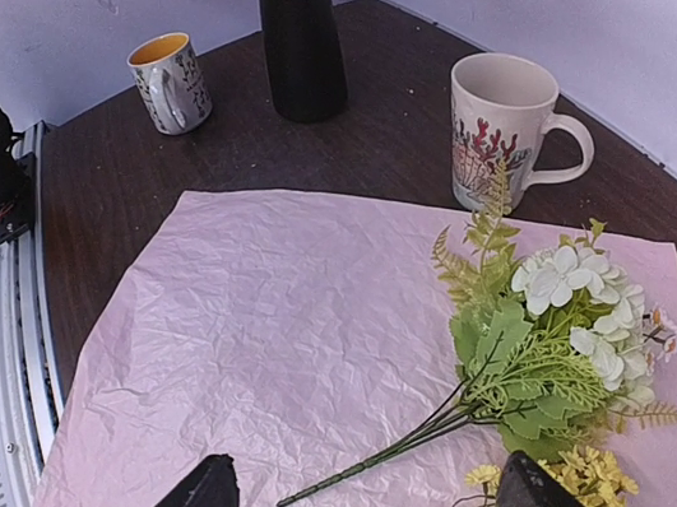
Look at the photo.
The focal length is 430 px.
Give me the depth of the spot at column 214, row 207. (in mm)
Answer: ~457 mm
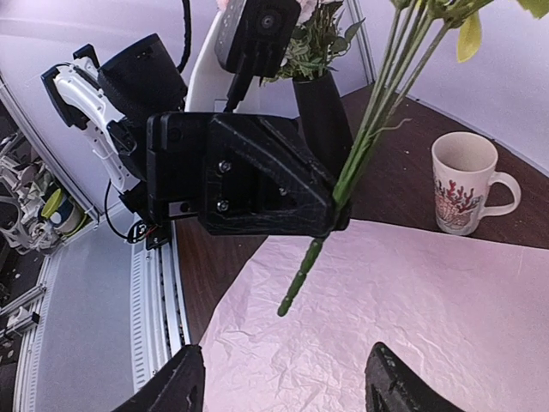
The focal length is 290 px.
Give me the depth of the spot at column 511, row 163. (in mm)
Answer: ~442 mm
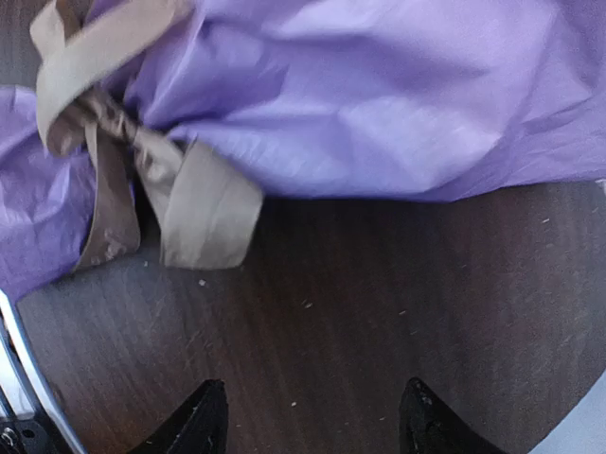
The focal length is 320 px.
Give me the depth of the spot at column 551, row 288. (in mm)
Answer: ~231 mm
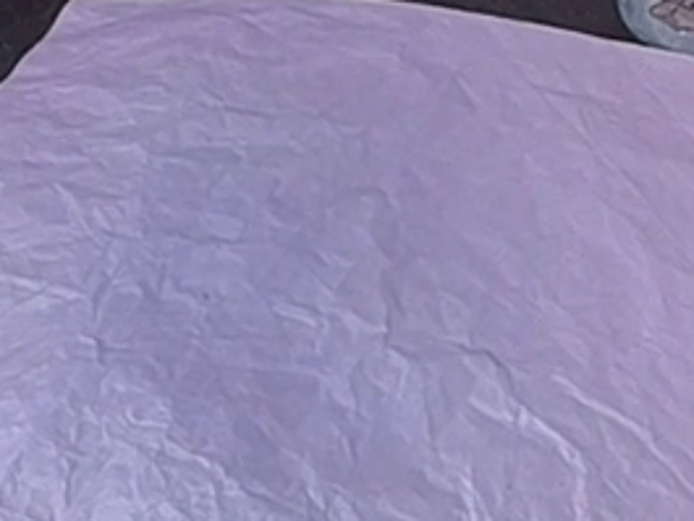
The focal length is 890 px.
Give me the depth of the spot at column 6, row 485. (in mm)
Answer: ~289 mm
